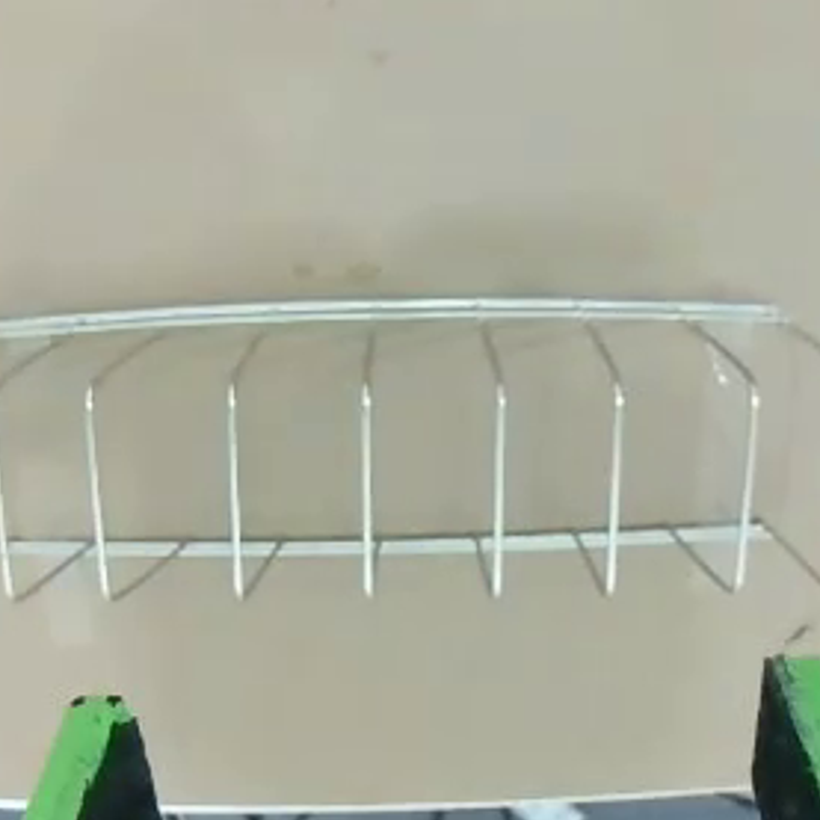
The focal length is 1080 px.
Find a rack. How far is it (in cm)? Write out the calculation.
Location: (448, 335)
Endpoints: (370, 300), (372, 596)
Size in pixels = √((372 − 370)² + (596 − 300)²) = 296 px
Actual size ≈ 11.3 cm
Depth = focal length × actual size / size in pixels = 1080 × 11.3 / 296 = 41.2 cm
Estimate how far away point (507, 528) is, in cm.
41.1
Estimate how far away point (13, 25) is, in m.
0.35
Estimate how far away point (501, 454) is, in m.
0.40
